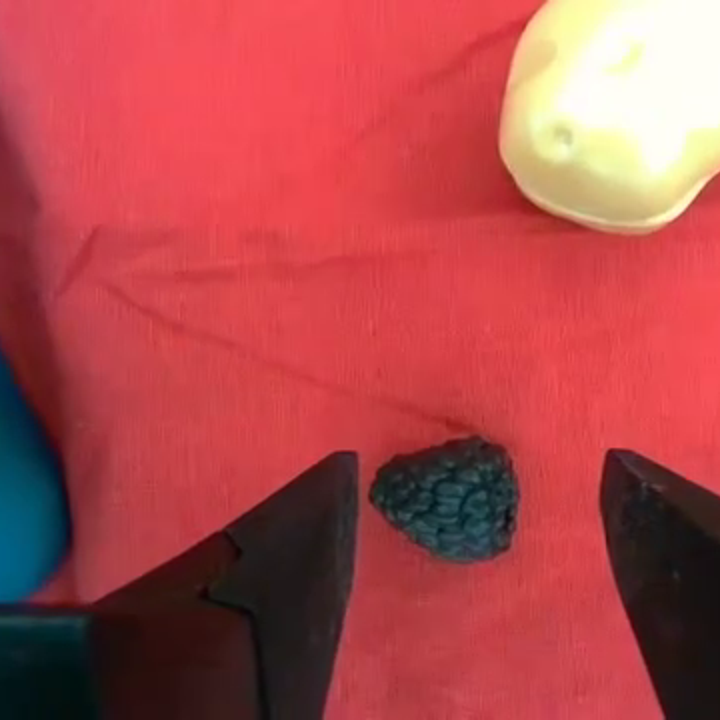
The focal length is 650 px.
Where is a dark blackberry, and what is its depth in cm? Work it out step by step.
Position in the image: (449, 497)
Edge pixels: (387, 520), (517, 488)
Size in the image = √((517 − 387)² + (520 − 488)²) = 134 px
Real size ≈ 2.5 cm
Distance from the camera = focal length × real size ÷ size in the image = 650 × 2.5 ÷ 134 = 12.1 cm
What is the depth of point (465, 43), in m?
0.140
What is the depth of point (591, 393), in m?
0.133
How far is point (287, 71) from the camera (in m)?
0.139
